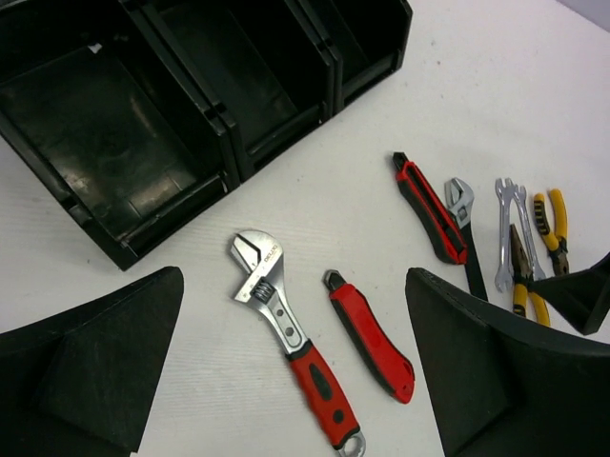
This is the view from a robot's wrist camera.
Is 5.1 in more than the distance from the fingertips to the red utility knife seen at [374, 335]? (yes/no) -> No
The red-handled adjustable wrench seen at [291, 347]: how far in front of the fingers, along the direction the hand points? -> I'd say 2.2 in.
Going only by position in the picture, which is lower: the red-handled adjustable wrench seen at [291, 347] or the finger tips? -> In the picture, the red-handled adjustable wrench seen at [291, 347] appears lower than the finger tips.
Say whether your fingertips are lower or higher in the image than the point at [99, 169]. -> The fingertips are lower in the image.
